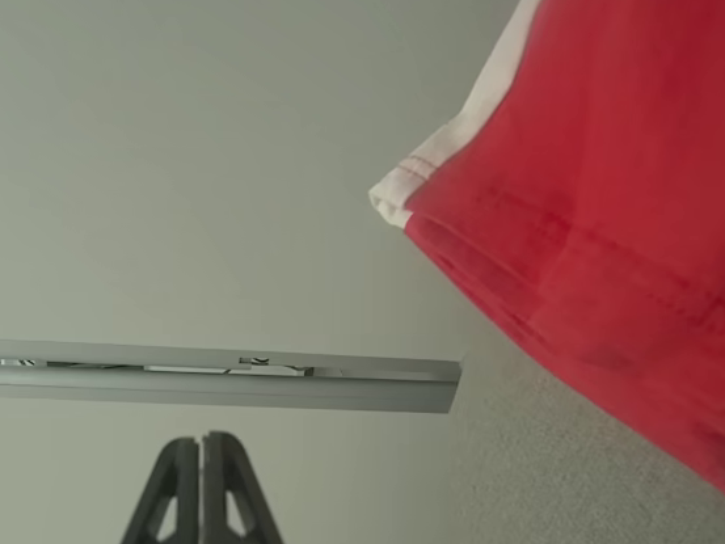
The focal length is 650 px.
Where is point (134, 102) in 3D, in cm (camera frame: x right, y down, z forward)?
(-21.8, -16.5, 62.5)

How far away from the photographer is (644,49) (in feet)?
0.569

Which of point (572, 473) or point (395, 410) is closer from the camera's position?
point (572, 473)

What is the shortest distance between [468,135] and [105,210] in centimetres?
52.7

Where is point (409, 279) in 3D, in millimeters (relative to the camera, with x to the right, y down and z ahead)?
(47, 9, 750)

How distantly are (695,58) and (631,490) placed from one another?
0.159 m

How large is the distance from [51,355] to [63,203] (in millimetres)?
190

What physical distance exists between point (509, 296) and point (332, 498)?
0.729 meters

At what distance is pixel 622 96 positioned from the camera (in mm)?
178

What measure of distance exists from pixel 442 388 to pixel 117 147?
462mm

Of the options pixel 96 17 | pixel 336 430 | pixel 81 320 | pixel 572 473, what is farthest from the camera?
pixel 336 430

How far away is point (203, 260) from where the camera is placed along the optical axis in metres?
0.699

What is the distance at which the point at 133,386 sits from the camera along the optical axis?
73.8 cm

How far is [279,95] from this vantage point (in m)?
0.649

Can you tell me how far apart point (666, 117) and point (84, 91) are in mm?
572

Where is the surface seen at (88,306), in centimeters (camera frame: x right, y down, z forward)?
(-30.8, 3.1, 69.7)

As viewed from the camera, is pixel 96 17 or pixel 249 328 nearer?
pixel 96 17

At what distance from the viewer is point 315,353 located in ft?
2.526

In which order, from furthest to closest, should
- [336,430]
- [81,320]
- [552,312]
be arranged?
[336,430], [81,320], [552,312]

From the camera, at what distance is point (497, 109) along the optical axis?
0.717 feet

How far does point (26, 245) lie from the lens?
25.86 inches

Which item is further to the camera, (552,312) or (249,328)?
(249,328)

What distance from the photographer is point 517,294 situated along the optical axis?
189mm
